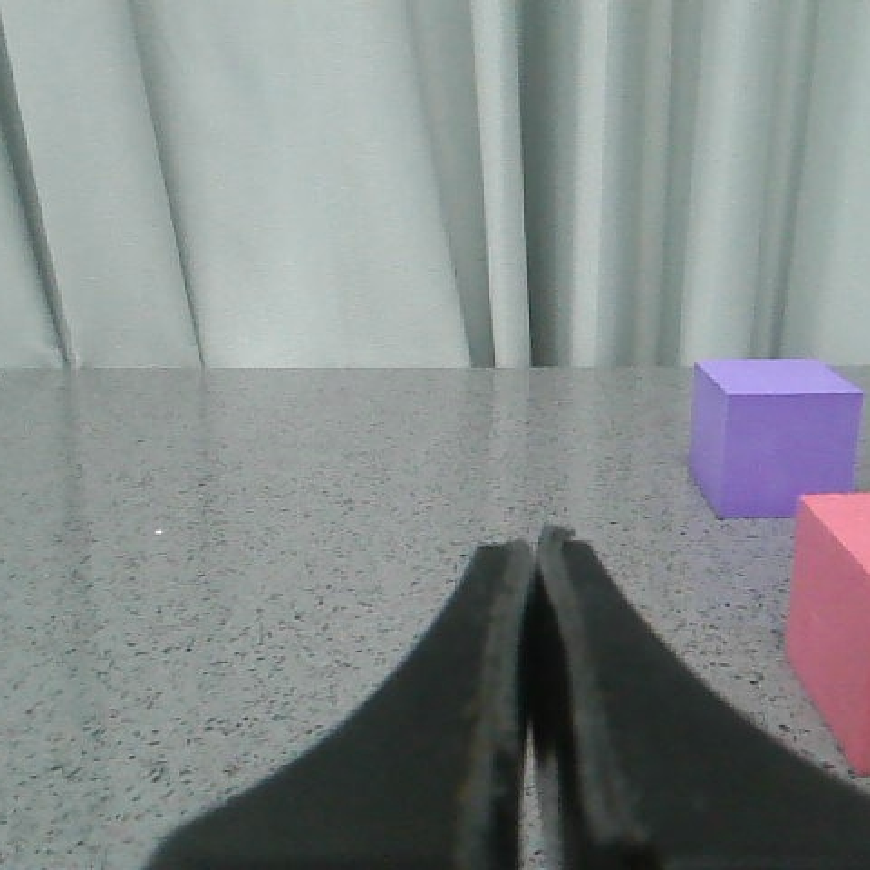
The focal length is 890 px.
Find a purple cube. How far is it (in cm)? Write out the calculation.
Position in the image: (773, 421)
Endpoints: (691, 438), (856, 438)
Apparent size = 856 - 691 = 165 px
Real size: about 8.0 cm
Depth = focal length * real size / apparent size = 890 * 8.0 / 165 = 43.2 cm
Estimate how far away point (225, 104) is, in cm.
61.3
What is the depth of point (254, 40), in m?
0.601
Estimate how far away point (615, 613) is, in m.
0.093
